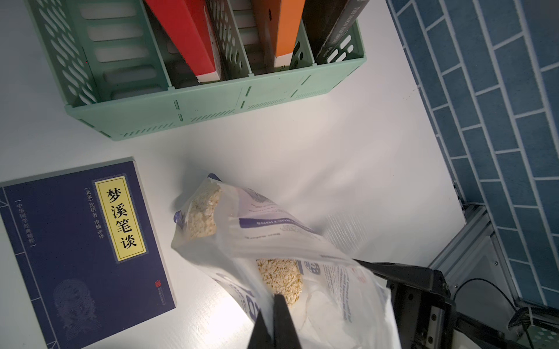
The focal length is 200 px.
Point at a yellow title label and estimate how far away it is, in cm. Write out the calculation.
Location: (113, 193)
Edge pixels: (109, 179), (132, 256)
Size in pixels = √((132 − 109)² + (256 − 179)²) = 80 px
Physical size ≈ 9.2 cm
Distance = focal length × physical size / size in pixels = 200 × 9.2 / 80 = 23.0 cm
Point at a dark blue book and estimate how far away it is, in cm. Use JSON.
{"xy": [76, 217], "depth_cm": 22.3}
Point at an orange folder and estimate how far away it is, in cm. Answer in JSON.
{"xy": [278, 15], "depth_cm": 15.4}
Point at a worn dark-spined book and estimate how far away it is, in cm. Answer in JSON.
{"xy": [329, 17], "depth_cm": 18.5}
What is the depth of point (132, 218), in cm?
24.1
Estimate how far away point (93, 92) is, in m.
0.214
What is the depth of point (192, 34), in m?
0.133
